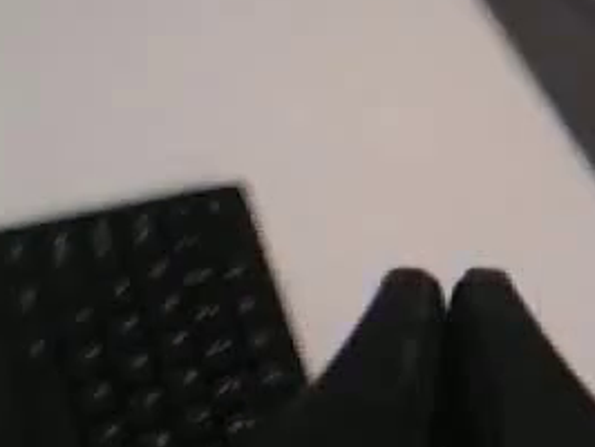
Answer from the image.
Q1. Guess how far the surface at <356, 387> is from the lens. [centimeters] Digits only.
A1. 9.0

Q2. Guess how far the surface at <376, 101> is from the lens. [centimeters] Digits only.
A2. 62.4

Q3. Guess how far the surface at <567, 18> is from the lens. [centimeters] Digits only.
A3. 90.2

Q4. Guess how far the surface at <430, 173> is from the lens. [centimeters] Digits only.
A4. 60.5

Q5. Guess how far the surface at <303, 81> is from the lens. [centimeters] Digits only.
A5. 62.0

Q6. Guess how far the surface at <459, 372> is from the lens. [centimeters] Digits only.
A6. 9.5

